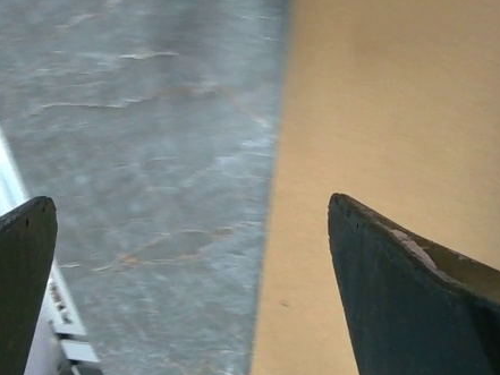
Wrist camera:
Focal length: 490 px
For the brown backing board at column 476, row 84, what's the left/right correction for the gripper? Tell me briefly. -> Close to 10.6 centimeters to the right.
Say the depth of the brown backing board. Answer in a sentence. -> I'd estimate 18.1 centimeters.
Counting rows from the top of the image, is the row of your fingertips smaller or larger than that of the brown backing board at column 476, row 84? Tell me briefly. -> The row number is larger for the fingertips.
